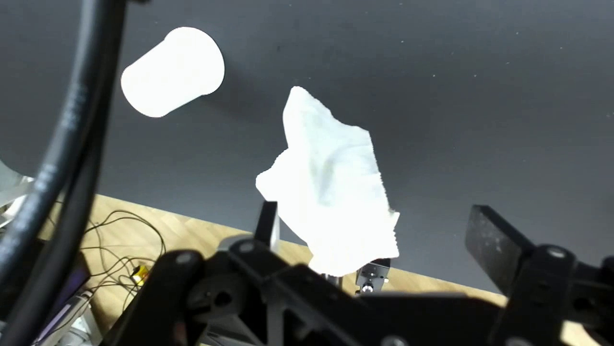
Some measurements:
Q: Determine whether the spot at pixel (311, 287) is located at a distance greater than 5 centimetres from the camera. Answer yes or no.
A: yes
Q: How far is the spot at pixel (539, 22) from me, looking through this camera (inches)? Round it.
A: 14 inches or so.
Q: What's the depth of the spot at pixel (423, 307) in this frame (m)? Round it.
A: Its depth is about 0.09 metres.
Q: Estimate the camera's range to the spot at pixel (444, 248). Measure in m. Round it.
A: 0.57 metres or so.
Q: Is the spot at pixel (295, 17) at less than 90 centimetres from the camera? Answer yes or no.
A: yes
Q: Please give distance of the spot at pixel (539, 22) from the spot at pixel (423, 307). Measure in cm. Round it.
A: Roughly 40 centimetres in a straight line.
